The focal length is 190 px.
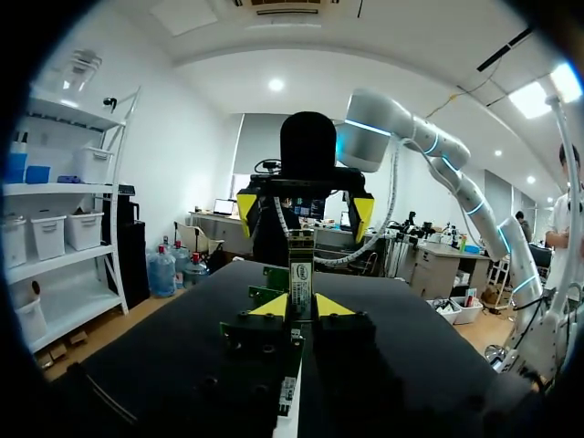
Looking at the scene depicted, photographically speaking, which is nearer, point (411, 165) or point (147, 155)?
point (147, 155)

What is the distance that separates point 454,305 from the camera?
1387mm

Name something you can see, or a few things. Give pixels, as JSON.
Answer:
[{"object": "optical module", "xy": [301, 266]}]

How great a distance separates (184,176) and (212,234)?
1291 millimetres

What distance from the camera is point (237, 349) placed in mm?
68

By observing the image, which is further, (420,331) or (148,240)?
(148,240)

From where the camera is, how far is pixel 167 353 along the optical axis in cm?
18.9

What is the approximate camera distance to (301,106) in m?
2.603

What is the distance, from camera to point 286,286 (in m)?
0.267

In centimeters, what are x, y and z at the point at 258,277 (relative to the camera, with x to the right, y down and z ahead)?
(-13.6, 17.5, 58.8)

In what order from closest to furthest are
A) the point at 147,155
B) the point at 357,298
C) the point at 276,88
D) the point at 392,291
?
the point at 357,298, the point at 392,291, the point at 147,155, the point at 276,88

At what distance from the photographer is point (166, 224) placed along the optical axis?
2.030 m

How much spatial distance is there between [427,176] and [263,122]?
3.073 m

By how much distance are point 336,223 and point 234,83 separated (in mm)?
2576

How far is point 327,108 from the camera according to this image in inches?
100.48

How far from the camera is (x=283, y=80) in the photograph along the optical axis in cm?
192.9

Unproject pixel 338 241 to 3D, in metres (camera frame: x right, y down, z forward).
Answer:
(0.574, 0.282, 2.934)

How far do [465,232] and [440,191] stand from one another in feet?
2.916
